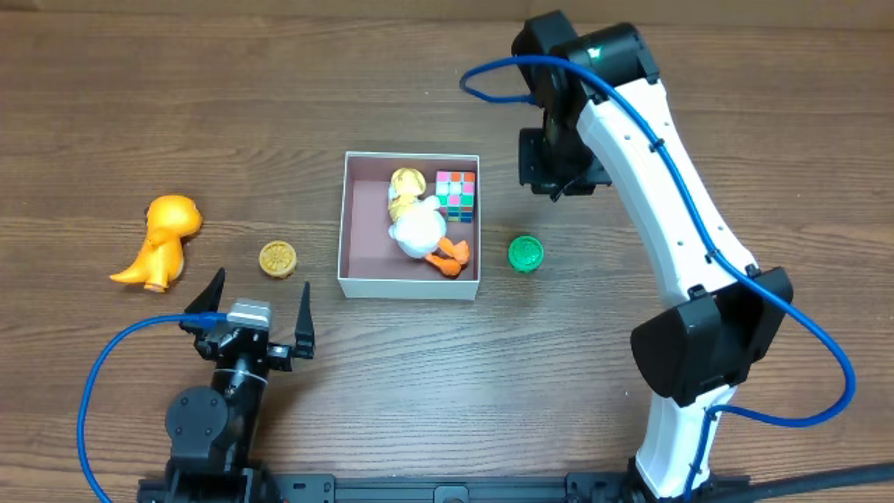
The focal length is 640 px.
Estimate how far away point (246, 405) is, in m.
0.671
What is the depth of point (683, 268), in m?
0.476
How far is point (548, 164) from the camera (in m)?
0.678
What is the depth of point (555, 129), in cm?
61.0
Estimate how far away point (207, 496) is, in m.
0.623
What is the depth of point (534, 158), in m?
0.699
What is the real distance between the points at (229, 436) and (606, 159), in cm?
43.3
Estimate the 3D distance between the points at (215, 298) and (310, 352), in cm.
12.9
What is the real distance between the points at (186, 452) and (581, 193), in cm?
47.7
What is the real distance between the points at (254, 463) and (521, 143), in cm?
45.9
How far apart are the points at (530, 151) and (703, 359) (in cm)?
30.4
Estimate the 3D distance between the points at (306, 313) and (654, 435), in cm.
39.4
